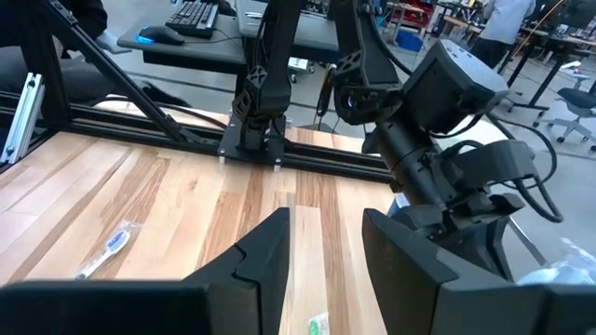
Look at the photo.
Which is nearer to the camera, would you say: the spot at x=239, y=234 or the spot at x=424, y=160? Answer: the spot at x=424, y=160
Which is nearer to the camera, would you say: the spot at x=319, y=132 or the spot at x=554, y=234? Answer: the spot at x=319, y=132
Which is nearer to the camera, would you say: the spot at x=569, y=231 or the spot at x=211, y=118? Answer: the spot at x=211, y=118
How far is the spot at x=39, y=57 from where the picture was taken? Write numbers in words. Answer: forty-eight centimetres
